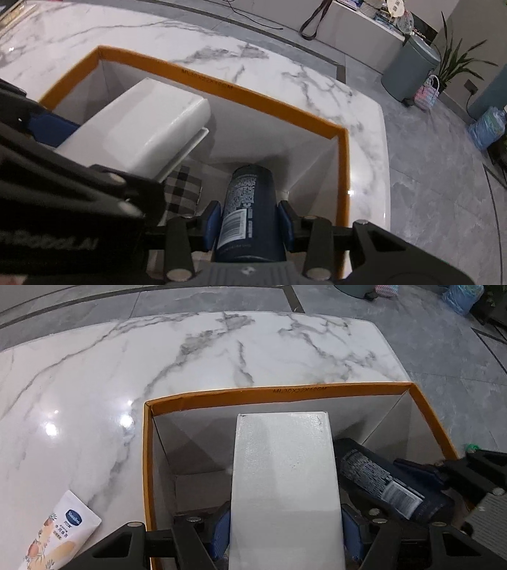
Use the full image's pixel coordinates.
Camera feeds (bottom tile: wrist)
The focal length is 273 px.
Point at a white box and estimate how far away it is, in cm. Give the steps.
Location: (285, 492)
Endpoints: (231, 504), (339, 496)
Size in pixels = sqrt((339 - 231)^2 + (504 - 496)^2) = 108 px
Actual size: about 5.5 cm
Distance = focal length * actual size / size in pixels = 273 * 5.5 / 108 = 13.9 cm
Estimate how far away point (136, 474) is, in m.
0.241
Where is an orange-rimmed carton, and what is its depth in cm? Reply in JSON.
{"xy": [324, 390], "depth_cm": 19.5}
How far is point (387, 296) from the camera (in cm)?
148.1
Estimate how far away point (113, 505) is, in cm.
21.9
